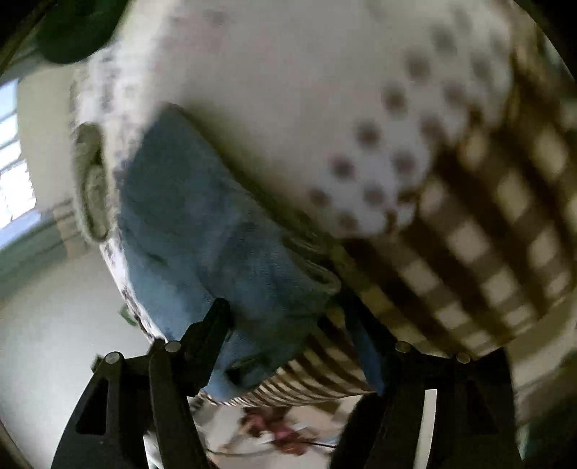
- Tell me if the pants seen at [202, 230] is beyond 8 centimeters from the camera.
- yes
